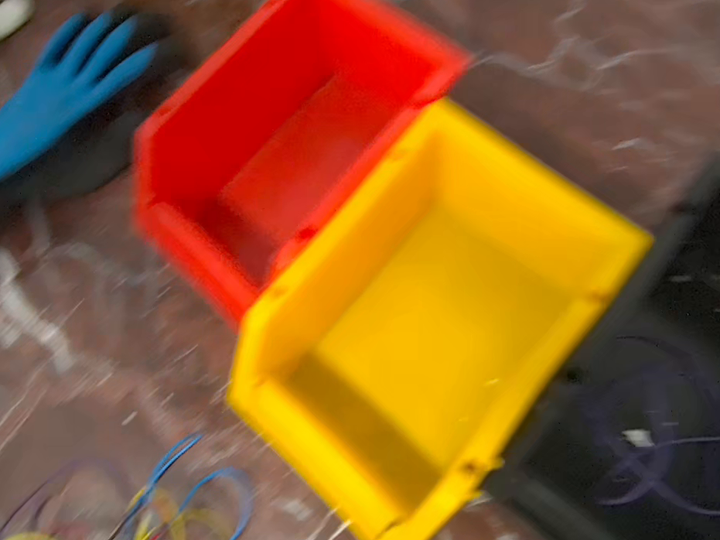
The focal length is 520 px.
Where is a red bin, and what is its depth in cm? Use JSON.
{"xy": [278, 126], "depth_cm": 36.8}
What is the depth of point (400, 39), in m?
0.291
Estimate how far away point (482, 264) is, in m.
0.318
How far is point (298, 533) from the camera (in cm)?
28.9
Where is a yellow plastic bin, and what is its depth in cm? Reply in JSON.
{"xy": [407, 339], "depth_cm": 31.1}
